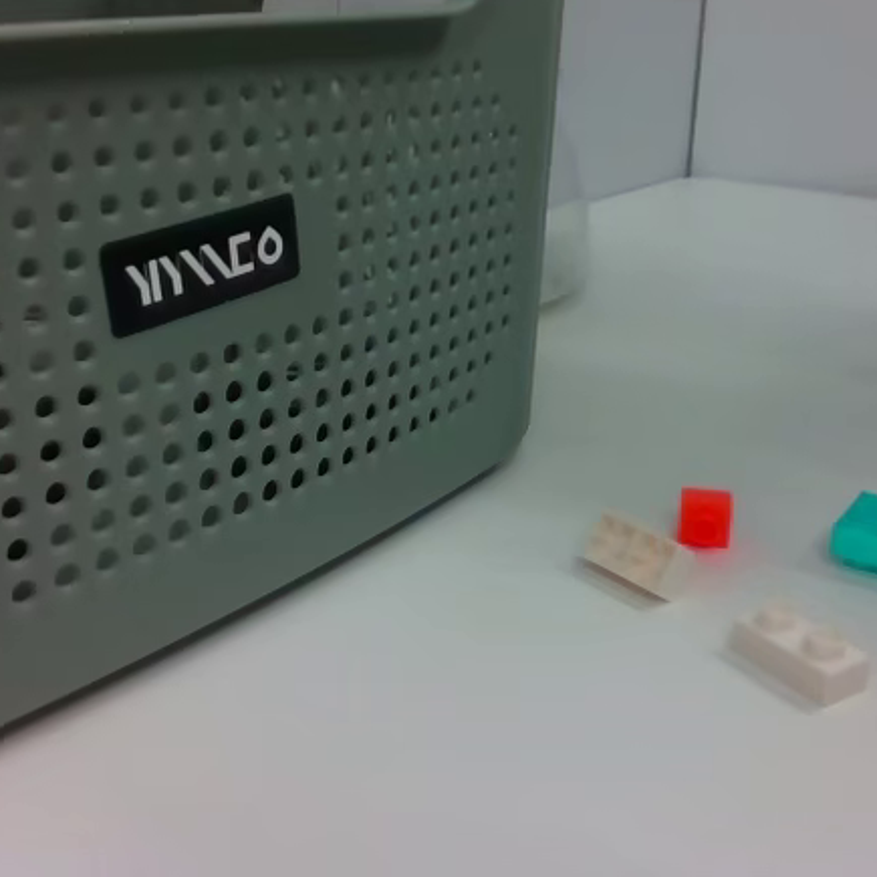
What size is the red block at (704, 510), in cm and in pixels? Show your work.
Real size: about 1.8 cm
Edge pixels: (704, 488), (704, 547)
Apparent size = 547 - 488 = 59 px
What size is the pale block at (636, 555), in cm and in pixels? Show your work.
Real size: about 3.1 cm
Edge pixels: (593, 535), (688, 579)
Apparent size = sqrt((688 - 593)^2 + (579 - 535)^2) = 105 px
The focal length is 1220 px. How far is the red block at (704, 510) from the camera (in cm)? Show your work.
Distance from the camera = focal length * real size / apparent size = 1220 * 1.8 / 59 = 37.2 cm
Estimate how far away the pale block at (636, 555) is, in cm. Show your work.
Distance from the camera = focal length * real size / apparent size = 1220 * 3.1 / 105 = 36.0 cm
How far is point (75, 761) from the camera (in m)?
0.283
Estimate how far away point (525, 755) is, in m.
0.286
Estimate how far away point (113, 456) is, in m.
0.281
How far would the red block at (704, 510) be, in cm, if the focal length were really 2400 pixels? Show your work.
Distance from the camera = focal length * real size / apparent size = 2400 * 1.8 / 59 = 73.2 cm
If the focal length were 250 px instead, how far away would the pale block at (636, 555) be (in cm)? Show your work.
Distance from the camera = focal length * real size / apparent size = 250 * 3.1 / 105 = 7.4 cm
